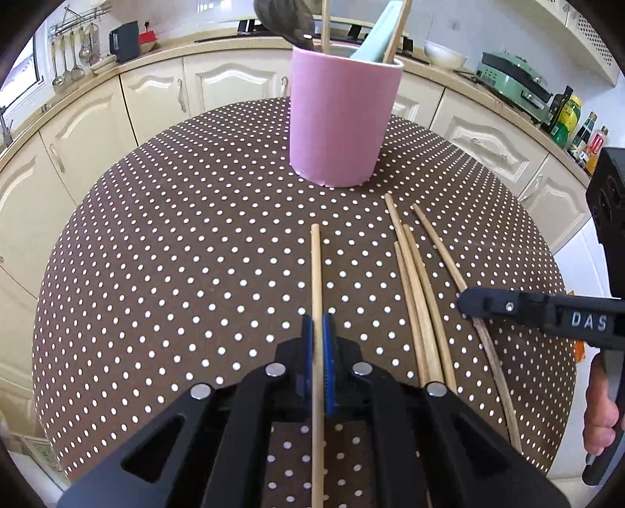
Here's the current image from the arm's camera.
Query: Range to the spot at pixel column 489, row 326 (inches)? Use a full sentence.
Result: The range from the camera to the spot at pixel column 489, row 326 is 5.2 in.
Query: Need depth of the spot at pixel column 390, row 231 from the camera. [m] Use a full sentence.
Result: Measured from the camera, the spot at pixel column 390, row 231 is 0.169 m away.
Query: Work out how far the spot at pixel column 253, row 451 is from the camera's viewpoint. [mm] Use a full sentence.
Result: In camera coordinates, the spot at pixel column 253, row 451 has a depth of 44 mm.
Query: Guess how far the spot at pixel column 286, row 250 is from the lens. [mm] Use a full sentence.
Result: In this image, the depth of the spot at pixel column 286, row 250 is roughly 151 mm.
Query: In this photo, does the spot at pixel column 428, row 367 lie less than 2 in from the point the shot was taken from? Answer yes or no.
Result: No
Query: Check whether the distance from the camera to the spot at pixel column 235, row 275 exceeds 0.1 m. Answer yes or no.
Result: Yes
